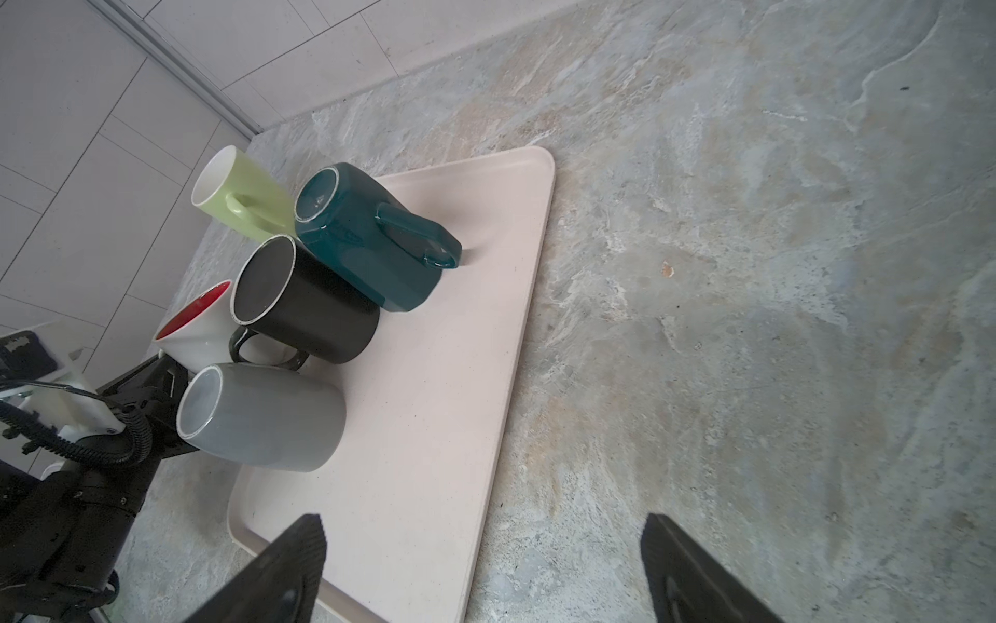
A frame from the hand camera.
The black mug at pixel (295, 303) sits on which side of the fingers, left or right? Left.
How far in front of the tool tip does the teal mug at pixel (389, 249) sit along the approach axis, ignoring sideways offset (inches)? 8.8 in.
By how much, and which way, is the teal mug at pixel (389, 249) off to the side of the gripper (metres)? 0.079 m to the left.
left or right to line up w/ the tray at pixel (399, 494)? Left.
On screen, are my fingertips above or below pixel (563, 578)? Above.
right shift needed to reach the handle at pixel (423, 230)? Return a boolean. False
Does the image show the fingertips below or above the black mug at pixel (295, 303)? Below.
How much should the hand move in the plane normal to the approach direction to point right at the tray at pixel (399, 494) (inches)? 2.6 in to the left / 5.7 in down.
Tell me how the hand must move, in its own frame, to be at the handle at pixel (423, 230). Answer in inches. 1.9 in to the left / 1.2 in up / 8.6 in forward.
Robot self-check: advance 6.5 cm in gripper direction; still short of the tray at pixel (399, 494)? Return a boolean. True
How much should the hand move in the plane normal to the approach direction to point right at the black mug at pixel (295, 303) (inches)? 6.1 in to the left / 0.9 in down.
